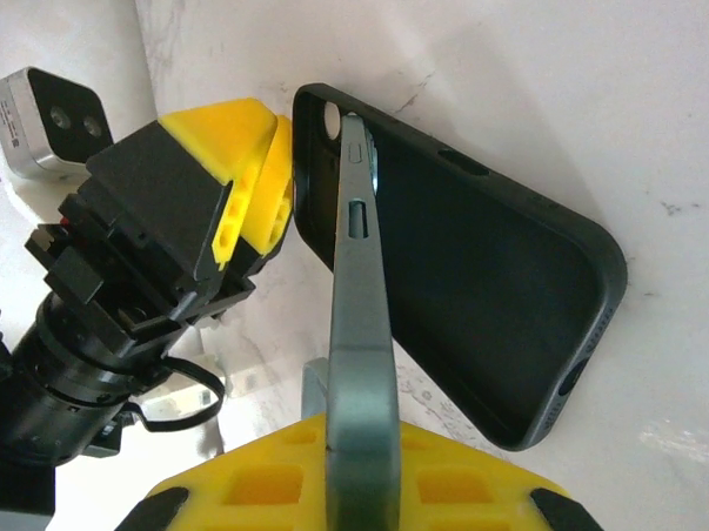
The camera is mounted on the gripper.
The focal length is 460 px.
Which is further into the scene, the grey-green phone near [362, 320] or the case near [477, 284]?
The case.
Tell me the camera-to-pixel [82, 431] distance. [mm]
218 mm.
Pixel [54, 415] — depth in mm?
207 mm.
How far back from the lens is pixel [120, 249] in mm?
179 mm.
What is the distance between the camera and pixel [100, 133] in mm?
219 mm.
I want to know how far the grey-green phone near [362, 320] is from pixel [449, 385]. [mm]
89 mm.
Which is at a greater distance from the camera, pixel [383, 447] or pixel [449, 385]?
Pixel [449, 385].
